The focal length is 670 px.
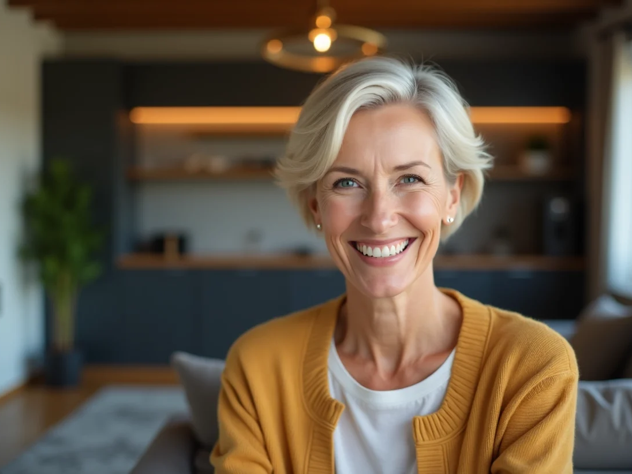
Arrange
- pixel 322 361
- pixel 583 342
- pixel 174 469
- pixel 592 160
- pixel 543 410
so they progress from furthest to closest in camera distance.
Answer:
pixel 592 160 → pixel 583 342 → pixel 174 469 → pixel 322 361 → pixel 543 410

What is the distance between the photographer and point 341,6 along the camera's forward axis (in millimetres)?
4983

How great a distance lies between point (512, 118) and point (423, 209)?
484 cm

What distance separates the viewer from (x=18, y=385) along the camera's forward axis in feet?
17.2

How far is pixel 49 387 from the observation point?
17.2ft

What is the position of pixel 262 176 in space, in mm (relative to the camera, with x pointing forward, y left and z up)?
(5807, 468, 529)

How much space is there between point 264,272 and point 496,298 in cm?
191

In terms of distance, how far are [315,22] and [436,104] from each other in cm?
196

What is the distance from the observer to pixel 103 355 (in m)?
5.56

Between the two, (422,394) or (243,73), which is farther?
(243,73)

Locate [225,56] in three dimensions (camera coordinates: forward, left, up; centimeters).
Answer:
(599, 81, 162)

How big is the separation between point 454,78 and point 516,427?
4.71 m

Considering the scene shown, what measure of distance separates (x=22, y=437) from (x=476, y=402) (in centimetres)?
366

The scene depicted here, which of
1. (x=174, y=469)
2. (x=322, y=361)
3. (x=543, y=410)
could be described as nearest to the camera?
(x=543, y=410)

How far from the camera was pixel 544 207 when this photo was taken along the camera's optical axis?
17.9 ft

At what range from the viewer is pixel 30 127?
5.41 m

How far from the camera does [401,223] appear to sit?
4.12 feet

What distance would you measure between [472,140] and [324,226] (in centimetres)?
34

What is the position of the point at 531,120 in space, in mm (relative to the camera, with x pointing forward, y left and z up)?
(5779, -1879, 1015)

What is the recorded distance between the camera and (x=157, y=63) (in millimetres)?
5582

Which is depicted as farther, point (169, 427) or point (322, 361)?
point (169, 427)

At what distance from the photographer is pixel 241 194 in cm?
621
